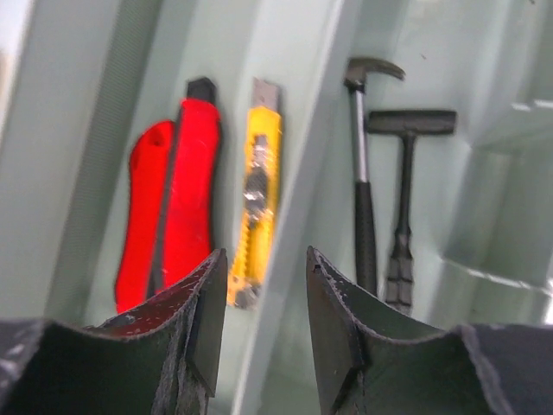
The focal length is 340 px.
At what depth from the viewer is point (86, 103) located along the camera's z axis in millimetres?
188

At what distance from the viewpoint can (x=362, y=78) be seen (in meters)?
0.314

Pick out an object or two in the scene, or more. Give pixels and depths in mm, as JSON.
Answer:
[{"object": "pliers", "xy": [168, 208], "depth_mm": 209}, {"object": "hammers", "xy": [363, 199], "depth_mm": 307}, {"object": "knife", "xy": [255, 191], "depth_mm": 211}]

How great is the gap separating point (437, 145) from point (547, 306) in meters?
0.165

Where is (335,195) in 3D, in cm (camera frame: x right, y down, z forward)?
(5.6, -1.4, 32.3)

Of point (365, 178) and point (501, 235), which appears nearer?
point (501, 235)

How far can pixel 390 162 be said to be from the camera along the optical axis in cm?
31.0

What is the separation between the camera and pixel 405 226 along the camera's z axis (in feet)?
0.968

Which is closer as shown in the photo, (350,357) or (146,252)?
(350,357)

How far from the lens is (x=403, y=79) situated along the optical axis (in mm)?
314

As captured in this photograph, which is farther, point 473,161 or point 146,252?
point 473,161

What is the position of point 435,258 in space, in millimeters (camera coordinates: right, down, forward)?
(141, 42, 299)

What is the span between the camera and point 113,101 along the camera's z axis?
0.225 meters

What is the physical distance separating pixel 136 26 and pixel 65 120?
0.332 ft

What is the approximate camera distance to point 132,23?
230 mm

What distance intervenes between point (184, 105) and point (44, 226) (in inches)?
4.27

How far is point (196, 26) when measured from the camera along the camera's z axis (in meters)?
0.244

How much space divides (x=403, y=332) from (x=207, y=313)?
0.054 m
